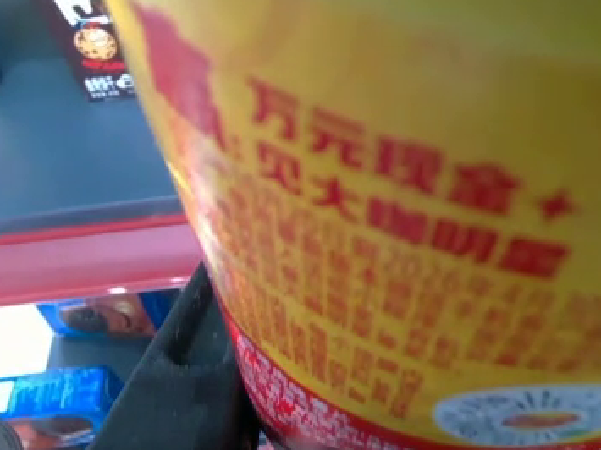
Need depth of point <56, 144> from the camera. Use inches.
Point <56, 144> is at a depth of 12.7 in.
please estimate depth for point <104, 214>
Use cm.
From where the picture was taken, point <104, 214> is about 28.9 cm away.
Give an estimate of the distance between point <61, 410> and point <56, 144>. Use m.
The segment joining point <61, 410> and point <56, 144> has a length of 0.324 m.
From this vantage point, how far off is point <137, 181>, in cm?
Point <137, 181> sits 30.1 cm from the camera.
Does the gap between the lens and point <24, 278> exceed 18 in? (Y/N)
N
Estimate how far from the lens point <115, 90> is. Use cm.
Point <115, 90> has a depth from the camera of 33.1 cm.
